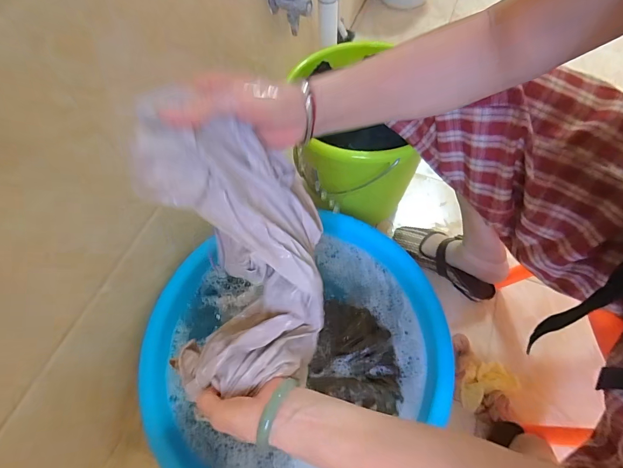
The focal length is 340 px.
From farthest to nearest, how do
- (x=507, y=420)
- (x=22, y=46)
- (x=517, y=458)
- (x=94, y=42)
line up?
1. (x=507, y=420)
2. (x=94, y=42)
3. (x=22, y=46)
4. (x=517, y=458)

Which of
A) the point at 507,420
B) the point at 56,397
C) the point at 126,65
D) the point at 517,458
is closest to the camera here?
the point at 517,458

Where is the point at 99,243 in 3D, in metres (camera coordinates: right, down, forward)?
(-0.290, 0.014, 0.464)

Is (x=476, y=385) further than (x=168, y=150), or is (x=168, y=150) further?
(x=476, y=385)

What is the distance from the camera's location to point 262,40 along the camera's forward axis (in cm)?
68.6

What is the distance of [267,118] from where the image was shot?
29.1 centimetres

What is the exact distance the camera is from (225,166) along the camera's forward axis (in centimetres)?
28.8

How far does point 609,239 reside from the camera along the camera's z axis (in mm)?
394

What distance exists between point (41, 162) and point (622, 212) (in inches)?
25.22

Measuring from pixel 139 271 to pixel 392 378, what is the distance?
45.1cm

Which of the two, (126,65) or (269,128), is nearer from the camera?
(269,128)

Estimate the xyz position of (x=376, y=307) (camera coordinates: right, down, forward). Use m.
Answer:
(0.118, 0.132, 0.613)

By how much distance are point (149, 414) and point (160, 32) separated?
55.4cm

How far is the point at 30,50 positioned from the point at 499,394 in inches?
32.37

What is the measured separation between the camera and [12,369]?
1.302ft

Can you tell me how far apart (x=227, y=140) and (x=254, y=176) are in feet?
0.129

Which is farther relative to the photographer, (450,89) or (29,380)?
(29,380)

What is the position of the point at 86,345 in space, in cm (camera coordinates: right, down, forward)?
(-33.3, 16.5, 50.0)

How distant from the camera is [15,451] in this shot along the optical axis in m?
0.430

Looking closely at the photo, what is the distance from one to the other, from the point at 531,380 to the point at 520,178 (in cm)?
48.7

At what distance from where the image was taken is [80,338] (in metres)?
0.483

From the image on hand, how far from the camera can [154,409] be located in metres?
0.535

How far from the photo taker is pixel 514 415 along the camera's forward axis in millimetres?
616
